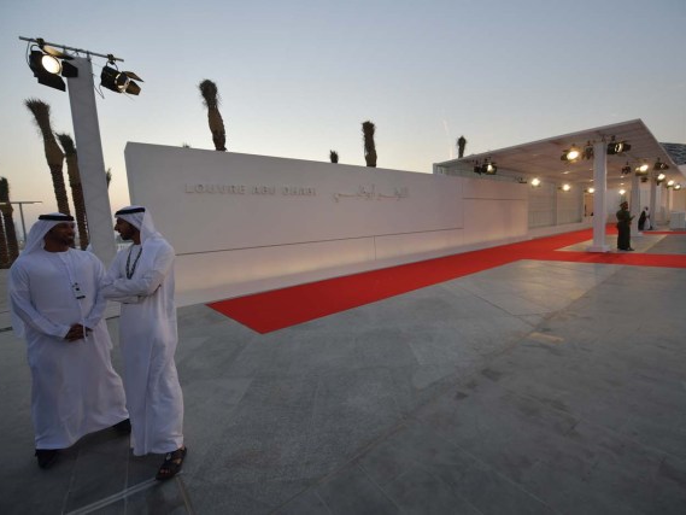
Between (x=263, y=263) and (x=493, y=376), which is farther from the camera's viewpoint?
(x=263, y=263)

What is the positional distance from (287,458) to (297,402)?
0.69m

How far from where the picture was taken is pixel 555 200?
788 inches

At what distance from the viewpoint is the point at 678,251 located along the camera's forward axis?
375 inches

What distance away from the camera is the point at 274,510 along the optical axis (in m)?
1.69

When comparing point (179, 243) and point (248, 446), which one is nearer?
point (248, 446)

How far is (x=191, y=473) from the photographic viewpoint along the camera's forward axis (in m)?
2.03

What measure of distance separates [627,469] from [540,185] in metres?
20.8

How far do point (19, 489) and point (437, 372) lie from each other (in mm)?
3177

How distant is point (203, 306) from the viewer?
628 centimetres

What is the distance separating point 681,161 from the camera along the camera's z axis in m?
40.7

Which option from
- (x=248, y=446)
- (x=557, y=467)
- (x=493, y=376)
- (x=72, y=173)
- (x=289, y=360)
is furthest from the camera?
(x=72, y=173)

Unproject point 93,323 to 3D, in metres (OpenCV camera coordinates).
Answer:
(-1.84, 0.49, 2.38)

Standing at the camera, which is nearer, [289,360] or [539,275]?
[289,360]

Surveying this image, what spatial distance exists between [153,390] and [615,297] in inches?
262

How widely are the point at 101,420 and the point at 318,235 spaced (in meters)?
6.14

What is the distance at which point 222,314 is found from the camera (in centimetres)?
569

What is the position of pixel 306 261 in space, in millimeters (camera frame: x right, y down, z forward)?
(-918, 99, 8042)

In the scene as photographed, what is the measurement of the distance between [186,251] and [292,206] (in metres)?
2.59

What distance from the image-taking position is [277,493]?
5.92ft

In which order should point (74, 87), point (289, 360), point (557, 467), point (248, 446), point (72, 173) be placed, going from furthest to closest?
point (72, 173) → point (74, 87) → point (289, 360) → point (248, 446) → point (557, 467)

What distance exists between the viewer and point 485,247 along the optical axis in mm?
13422

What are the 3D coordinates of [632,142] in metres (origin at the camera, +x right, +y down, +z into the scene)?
(9.59, -3.78, 9.68)
